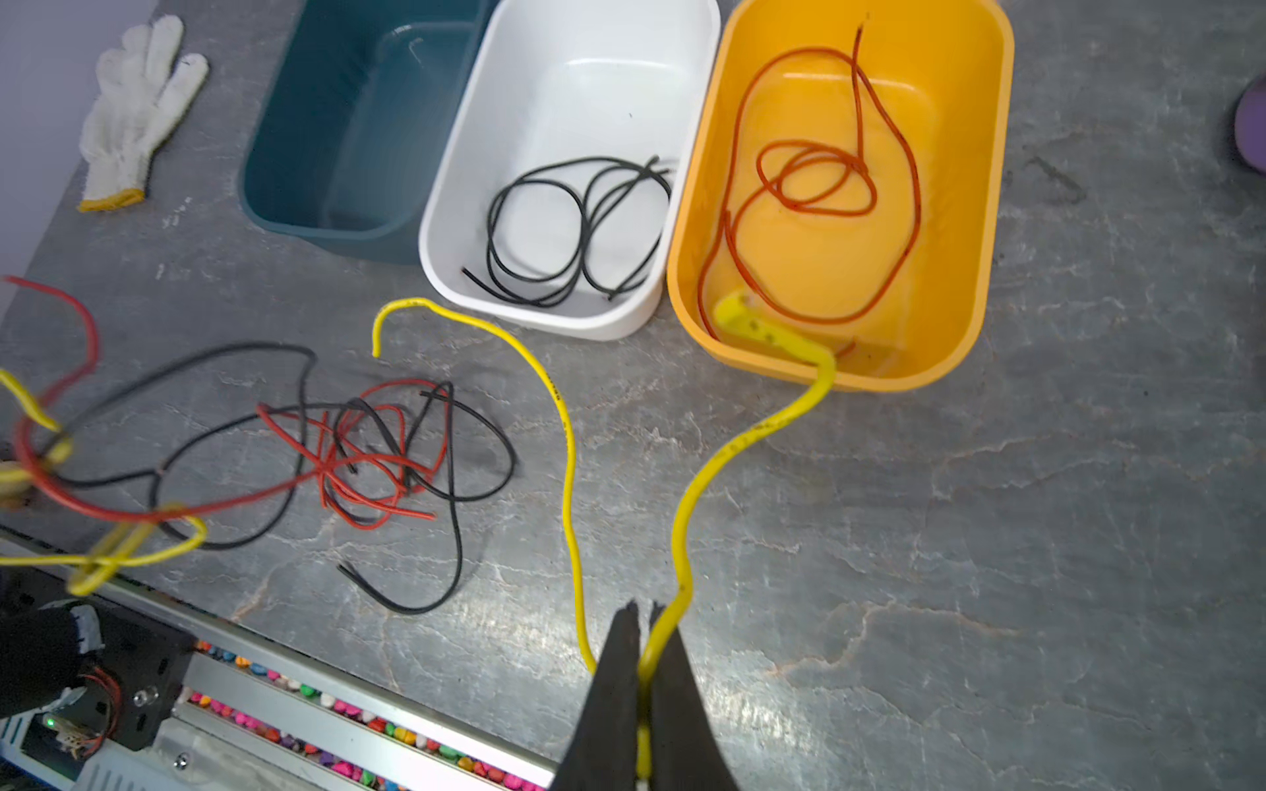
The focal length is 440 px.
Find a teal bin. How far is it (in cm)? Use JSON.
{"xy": [362, 103], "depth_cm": 40.0}
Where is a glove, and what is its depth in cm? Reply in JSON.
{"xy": [142, 103], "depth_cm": 44.8}
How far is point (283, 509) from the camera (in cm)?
33.6
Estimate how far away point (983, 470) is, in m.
0.266
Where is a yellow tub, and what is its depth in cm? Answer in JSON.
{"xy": [899, 317], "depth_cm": 28.7}
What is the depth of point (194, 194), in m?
0.421
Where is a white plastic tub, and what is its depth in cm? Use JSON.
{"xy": [591, 72], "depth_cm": 36.5}
